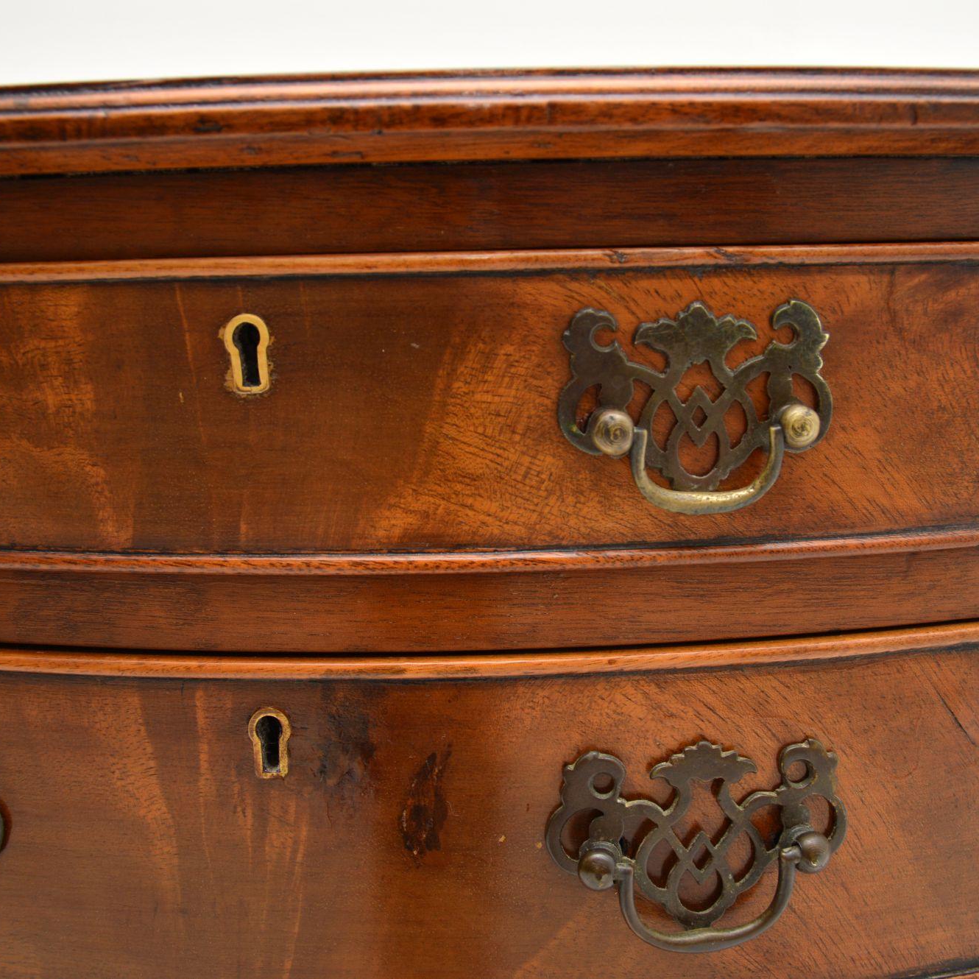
How far into the scene is the surface at column 344, row 547, counting from the camera?
a: 18 cm
b: 78 cm
c: 37 cm
d: 161 cm
c

For this image, determine the depth of the tarnished brass hardware at pixel column 704, row 854.
a: 40 cm
b: 23 cm
c: 67 cm
d: 14 cm
a

camera to the surface at column 815, row 157 distance pls
a: 37 cm
b: 17 cm
c: 8 cm
d: 78 cm
a

Need depth of the surface at column 924, row 688 from the camera.
a: 77 cm
b: 40 cm
c: 146 cm
d: 280 cm
b

Along the viewing direction, how far away is the surface at column 903, row 105?
a: 35 cm
b: 16 cm
a

